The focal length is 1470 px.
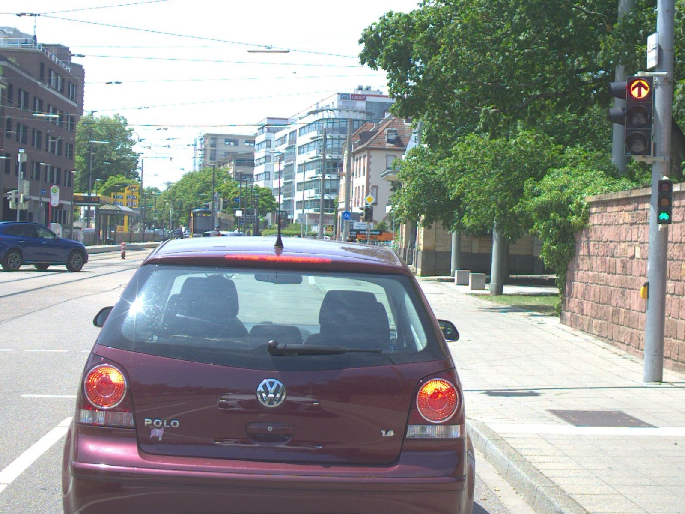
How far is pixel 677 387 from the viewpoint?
15051mm

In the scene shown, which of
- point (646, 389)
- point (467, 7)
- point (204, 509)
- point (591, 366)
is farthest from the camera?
point (467, 7)

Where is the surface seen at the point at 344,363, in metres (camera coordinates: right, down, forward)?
(0.01, 0.39, 5.44)

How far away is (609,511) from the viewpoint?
7.74 meters

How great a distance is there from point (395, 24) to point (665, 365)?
49.8 ft

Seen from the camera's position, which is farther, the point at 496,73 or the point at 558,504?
the point at 496,73

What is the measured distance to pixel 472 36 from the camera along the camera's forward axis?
26313mm

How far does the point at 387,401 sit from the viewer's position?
5.48 meters

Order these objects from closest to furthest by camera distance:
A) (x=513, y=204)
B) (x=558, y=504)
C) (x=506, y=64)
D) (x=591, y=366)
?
(x=558, y=504) < (x=591, y=366) < (x=506, y=64) < (x=513, y=204)

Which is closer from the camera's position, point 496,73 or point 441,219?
point 496,73

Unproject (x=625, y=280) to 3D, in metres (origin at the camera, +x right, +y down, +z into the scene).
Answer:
(3.87, 0.32, 20.12)

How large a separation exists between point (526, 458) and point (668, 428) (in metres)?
2.38

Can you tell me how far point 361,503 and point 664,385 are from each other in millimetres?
10310

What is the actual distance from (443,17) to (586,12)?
3359 mm

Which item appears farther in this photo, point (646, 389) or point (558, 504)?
point (646, 389)

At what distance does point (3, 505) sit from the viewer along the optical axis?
7.83m

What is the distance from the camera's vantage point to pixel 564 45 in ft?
92.4

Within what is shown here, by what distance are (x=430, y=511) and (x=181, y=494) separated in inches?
36.4

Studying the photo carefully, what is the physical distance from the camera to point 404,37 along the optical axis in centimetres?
2857

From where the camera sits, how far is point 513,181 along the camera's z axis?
3956 cm

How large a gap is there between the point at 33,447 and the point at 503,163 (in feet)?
102

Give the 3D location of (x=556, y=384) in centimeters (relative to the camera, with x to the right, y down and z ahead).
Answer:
(225, 133, 1547)

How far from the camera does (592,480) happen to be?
8.81 metres
